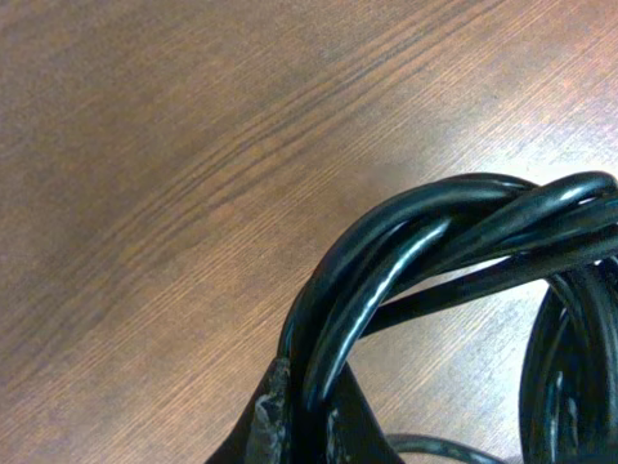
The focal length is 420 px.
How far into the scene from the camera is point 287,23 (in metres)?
0.29

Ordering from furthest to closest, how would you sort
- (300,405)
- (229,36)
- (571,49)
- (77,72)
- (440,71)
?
(571,49), (440,71), (229,36), (77,72), (300,405)

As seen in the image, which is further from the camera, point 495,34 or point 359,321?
point 495,34

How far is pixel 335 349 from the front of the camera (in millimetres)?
87

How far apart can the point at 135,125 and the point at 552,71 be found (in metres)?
0.32

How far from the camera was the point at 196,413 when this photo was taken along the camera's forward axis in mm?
253

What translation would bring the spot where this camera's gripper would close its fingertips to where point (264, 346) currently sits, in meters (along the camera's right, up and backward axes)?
(-0.029, -0.038, -0.170)

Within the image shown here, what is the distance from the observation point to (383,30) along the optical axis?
0.30m

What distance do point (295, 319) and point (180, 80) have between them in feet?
0.74

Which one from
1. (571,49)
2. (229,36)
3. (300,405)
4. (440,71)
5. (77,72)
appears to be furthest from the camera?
(571,49)

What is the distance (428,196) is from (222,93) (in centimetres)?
21.5

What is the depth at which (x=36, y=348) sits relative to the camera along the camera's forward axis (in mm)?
240

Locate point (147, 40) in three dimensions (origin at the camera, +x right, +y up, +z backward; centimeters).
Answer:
(-10.4, 12.3, -26.9)

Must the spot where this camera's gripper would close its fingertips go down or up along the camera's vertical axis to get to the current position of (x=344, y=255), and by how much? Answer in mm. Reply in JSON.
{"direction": "up", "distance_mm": 28}

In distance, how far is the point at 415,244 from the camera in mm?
94

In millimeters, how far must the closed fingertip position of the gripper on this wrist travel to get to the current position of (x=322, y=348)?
12

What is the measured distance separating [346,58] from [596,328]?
0.800 ft

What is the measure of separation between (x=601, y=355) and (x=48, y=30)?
1.054 feet

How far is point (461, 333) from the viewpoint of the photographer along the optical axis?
11.49 inches

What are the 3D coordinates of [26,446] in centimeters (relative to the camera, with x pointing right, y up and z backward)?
(-15.8, -12.0, -23.4)

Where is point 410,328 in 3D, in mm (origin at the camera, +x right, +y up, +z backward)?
(69, -66, -285)

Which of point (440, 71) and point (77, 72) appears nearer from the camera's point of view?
point (77, 72)

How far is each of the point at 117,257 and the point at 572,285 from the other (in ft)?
0.77

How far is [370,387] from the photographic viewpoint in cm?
27.6

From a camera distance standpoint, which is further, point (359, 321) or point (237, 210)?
point (237, 210)

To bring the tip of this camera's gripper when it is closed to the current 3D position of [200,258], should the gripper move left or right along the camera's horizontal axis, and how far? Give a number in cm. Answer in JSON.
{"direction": "left", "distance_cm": 6.9}

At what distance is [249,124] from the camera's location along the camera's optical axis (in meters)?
0.28
